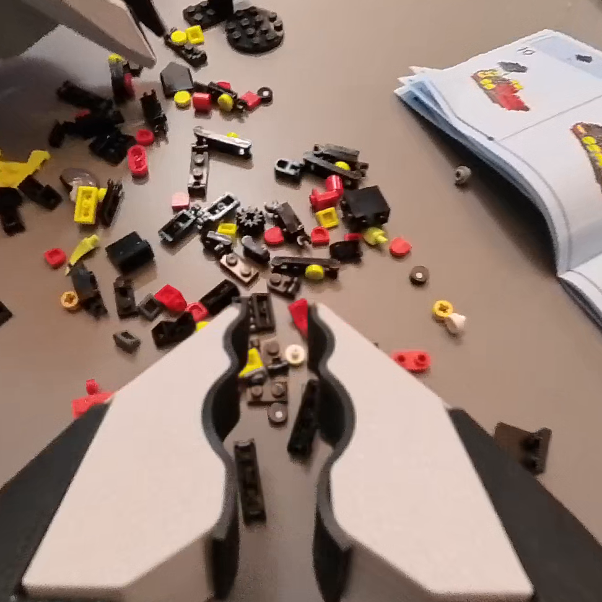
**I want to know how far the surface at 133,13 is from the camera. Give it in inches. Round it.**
9 in

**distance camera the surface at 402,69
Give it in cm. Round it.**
28 cm

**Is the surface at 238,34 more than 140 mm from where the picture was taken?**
yes

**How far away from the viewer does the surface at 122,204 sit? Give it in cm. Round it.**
23 cm

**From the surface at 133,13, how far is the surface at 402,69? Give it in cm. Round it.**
14 cm

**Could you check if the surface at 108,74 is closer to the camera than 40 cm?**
yes

